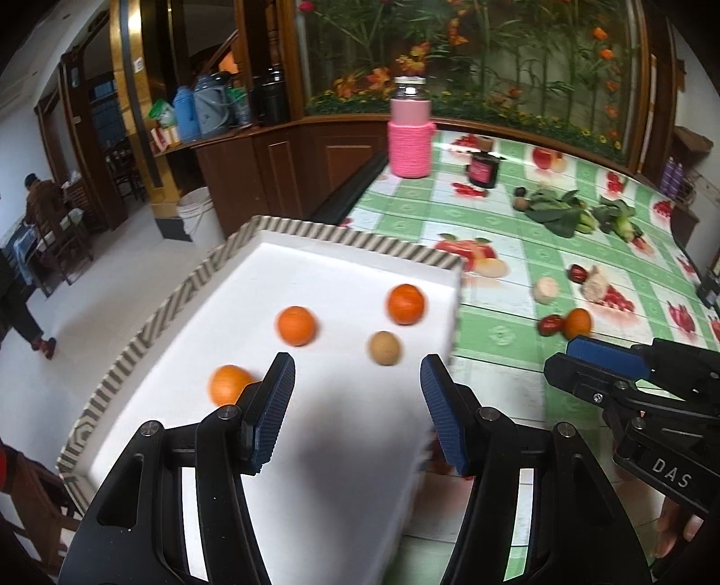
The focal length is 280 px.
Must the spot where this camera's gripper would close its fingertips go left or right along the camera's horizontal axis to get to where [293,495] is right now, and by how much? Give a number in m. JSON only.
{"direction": "left", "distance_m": 0.038}

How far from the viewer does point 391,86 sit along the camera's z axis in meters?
1.001

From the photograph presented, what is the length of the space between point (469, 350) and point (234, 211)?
1.596 meters

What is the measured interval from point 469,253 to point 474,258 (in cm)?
1.1

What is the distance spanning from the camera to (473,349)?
0.213 metres

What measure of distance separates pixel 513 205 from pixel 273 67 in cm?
144.0

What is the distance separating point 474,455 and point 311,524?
0.121 metres

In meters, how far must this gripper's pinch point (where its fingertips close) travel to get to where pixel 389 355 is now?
0.063

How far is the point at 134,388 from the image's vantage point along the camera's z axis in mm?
166

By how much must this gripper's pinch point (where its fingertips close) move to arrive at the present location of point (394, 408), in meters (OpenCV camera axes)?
(0.026, 0.042, 0.044)

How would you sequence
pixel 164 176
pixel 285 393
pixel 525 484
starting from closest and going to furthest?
pixel 285 393 → pixel 525 484 → pixel 164 176

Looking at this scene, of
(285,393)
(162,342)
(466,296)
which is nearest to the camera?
(285,393)

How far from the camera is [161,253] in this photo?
1.742m

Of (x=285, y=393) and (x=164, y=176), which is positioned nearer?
(x=285, y=393)

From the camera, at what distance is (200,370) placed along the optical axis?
0.191 meters

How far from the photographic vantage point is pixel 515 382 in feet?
0.608

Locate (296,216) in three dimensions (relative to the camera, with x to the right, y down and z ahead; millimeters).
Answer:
(-351, -454, 1547)

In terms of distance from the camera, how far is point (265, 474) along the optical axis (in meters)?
0.141

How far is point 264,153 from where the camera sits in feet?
3.972

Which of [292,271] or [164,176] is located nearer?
[292,271]

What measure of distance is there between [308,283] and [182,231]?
6.572 ft

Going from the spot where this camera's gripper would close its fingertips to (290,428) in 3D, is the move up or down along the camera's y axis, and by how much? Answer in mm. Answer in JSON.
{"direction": "down", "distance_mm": 54}

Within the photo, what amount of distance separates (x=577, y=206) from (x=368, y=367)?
0.401m

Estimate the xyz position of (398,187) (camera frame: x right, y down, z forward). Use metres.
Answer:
(0.070, -0.178, 0.438)

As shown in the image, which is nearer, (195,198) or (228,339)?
(228,339)

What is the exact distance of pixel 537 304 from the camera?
0.792ft

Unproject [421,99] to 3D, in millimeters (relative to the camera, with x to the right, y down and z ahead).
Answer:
(106, -318, 364)
